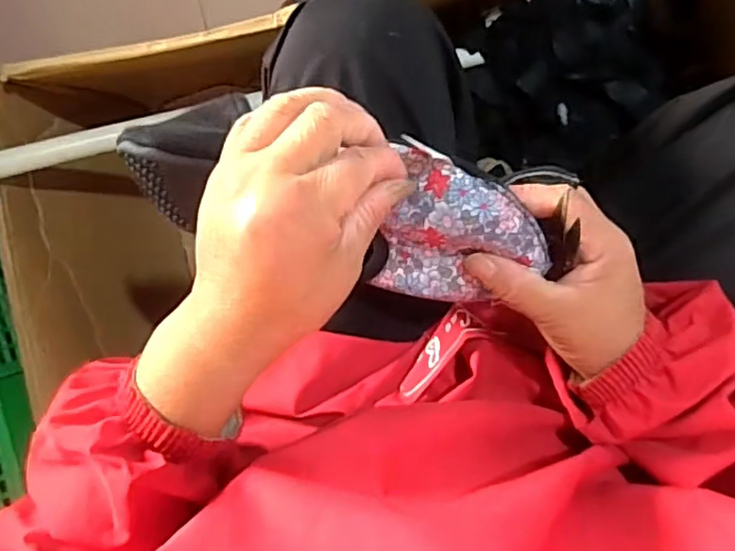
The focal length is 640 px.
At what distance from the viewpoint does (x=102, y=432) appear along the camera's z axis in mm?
307

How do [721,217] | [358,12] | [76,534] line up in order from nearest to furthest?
1. [76,534]
2. [358,12]
3. [721,217]

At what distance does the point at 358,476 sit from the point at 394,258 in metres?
0.123

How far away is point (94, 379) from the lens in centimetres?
34.4

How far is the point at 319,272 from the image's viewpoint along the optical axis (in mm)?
291

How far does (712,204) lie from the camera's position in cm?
45.6

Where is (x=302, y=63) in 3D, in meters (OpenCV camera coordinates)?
(-0.042, -0.136, 0.414)

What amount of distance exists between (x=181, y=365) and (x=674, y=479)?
10.41 inches

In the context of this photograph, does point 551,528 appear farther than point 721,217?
No

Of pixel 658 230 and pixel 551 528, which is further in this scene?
pixel 658 230

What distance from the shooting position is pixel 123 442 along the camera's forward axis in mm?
306

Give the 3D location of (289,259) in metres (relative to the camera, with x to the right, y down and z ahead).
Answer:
(-0.034, -0.007, 0.279)

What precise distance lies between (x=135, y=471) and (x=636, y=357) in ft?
0.869

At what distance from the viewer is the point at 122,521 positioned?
12.10 inches

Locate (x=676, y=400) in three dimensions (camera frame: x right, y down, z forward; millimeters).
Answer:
(165, 67, 344)

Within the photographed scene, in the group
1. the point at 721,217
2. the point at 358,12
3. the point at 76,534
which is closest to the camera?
the point at 76,534

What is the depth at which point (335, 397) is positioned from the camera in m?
0.422

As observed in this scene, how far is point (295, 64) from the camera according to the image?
41.9 cm

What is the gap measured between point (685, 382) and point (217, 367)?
0.246 metres

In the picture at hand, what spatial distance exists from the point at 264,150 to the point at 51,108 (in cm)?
49.6

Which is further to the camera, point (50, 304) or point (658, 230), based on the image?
point (50, 304)

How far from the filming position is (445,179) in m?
0.331

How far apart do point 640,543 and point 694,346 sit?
0.111 metres
